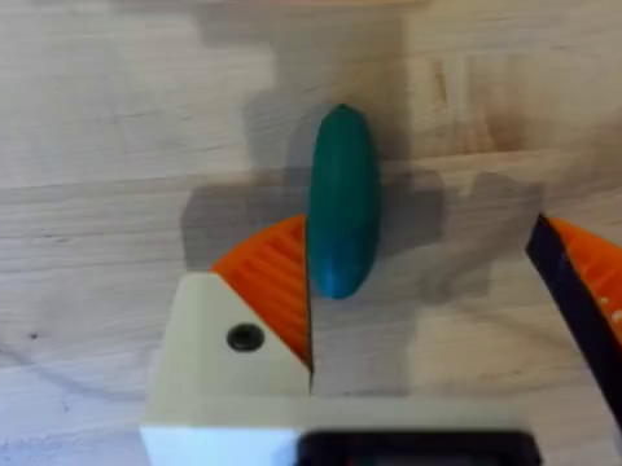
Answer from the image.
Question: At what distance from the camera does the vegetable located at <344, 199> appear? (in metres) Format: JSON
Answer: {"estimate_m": 0.190}

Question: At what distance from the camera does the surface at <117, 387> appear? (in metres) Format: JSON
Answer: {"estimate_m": 0.237}

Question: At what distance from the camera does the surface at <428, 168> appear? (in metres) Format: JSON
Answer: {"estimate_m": 0.232}

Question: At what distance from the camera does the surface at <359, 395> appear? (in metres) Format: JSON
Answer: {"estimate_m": 0.262}

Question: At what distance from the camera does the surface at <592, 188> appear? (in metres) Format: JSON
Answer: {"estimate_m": 0.256}

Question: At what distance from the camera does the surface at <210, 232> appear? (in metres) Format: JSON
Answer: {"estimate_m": 0.221}

